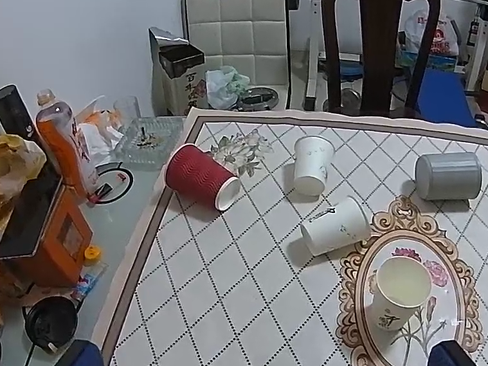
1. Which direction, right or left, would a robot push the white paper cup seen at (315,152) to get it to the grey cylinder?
right
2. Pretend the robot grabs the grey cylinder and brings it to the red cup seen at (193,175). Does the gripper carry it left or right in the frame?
left
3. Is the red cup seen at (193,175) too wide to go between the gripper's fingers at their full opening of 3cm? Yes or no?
yes
